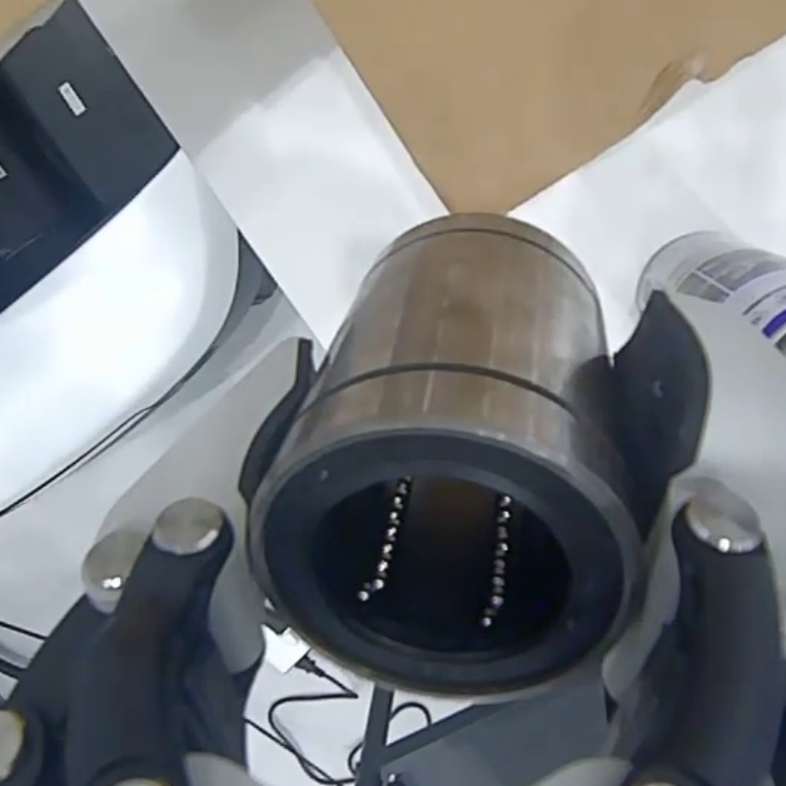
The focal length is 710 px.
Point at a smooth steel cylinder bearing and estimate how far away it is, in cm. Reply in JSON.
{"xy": [442, 530], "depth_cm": 11.0}
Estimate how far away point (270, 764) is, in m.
1.239
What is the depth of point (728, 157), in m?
0.349
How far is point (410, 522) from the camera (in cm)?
11.0
